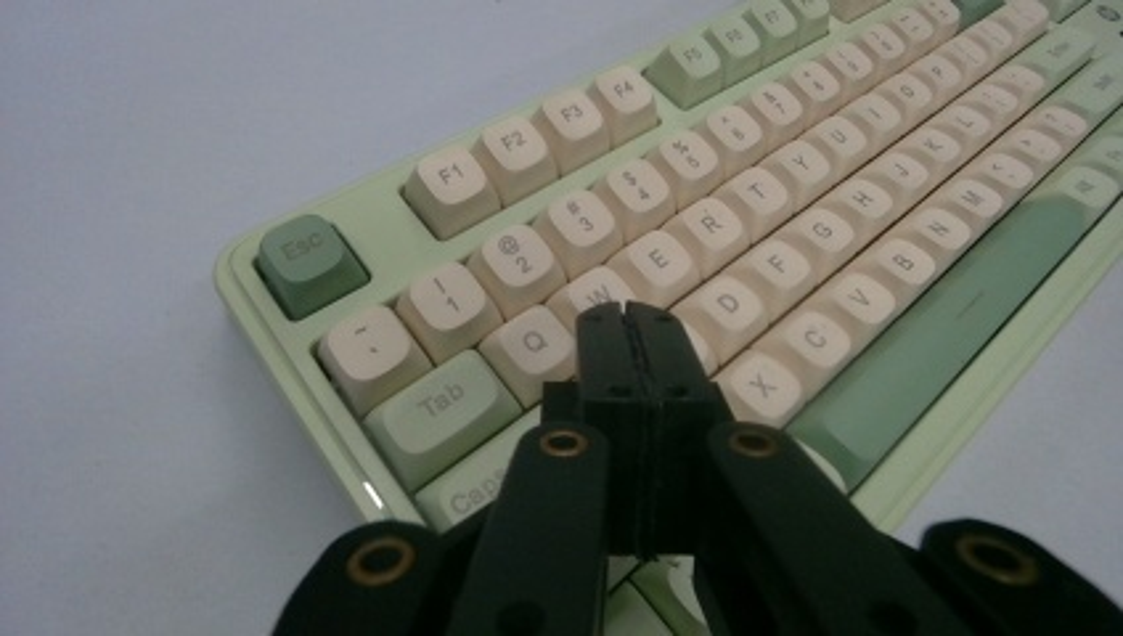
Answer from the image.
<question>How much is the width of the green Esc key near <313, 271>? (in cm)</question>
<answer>Probably around 1.9 centimeters.</answer>
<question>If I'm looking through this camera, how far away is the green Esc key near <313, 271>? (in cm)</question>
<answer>It's roughly 12.2 centimeters from the lens.</answer>
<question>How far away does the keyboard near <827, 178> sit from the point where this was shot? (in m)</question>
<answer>Maybe 0.161 meters.</answer>
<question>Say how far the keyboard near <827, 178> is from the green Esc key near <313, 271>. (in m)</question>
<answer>Around 0.137 meters, point to point.</answer>
